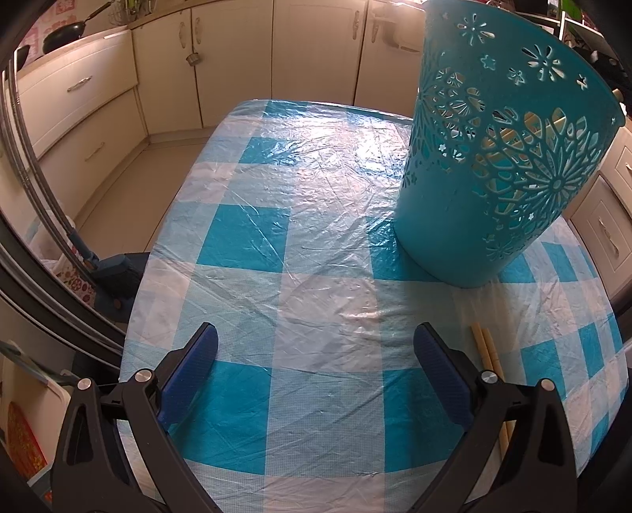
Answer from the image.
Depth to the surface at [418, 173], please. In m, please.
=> 0.126 meters
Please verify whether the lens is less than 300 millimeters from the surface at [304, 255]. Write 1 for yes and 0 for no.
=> 1
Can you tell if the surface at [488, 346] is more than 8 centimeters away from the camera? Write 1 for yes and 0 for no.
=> 1
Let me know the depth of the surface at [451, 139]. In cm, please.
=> 9.1 centimeters
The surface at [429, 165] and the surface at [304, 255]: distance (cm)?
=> 9.2 centimeters
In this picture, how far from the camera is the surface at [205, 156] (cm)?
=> 21.3 centimeters
